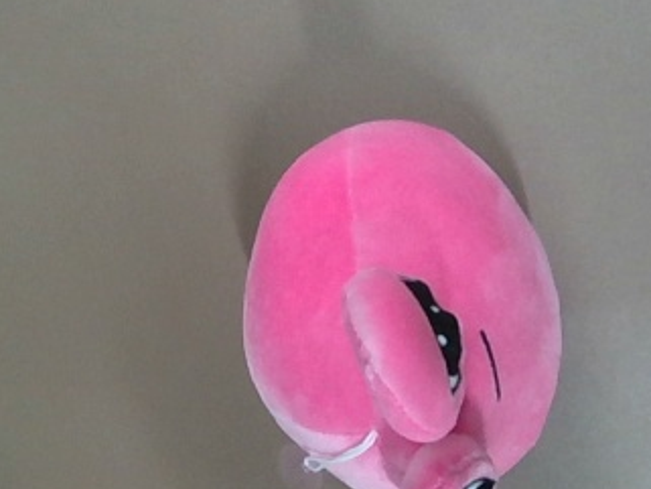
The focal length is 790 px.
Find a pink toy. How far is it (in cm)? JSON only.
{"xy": [402, 331], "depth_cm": 26.4}
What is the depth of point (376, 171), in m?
0.349
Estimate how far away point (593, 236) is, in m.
0.426
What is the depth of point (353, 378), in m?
0.316
